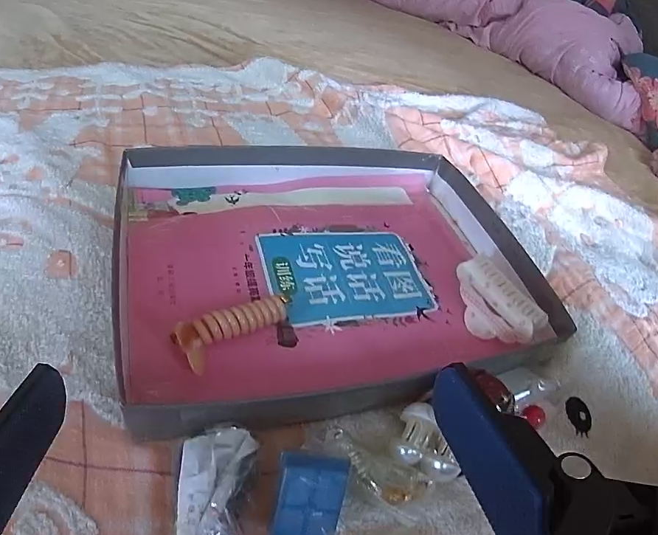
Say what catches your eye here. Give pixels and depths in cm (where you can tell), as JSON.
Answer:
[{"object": "orange spiral hair tie", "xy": [229, 326]}, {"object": "grey tray", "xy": [130, 293]}, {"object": "crumpled packet", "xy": [215, 503], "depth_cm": 17.3}, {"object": "pink book", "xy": [321, 322], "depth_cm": 29.4}, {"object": "blue box", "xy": [308, 499], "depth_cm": 18.1}]

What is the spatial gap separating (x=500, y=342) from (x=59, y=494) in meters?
0.299

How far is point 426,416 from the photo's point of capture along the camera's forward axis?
0.225 meters

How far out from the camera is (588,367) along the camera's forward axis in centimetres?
31.8

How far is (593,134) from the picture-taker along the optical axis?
809 mm

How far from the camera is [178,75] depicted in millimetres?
542

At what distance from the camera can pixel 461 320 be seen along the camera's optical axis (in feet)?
1.082

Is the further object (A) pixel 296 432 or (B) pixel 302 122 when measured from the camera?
(B) pixel 302 122

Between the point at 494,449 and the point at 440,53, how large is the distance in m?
1.054

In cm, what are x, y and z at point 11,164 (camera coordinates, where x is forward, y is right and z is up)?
(33.4, -28.7, 9.4)

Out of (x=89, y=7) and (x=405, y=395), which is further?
(x=89, y=7)

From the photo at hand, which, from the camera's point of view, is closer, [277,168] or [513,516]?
[513,516]

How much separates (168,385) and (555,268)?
1.154 feet

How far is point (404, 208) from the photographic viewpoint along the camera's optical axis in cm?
41.9

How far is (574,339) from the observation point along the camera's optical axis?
0.337 meters

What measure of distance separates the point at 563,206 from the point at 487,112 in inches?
9.56

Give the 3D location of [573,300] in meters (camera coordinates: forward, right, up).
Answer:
(0.370, 0.224, -0.032)

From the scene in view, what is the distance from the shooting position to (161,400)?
0.741ft
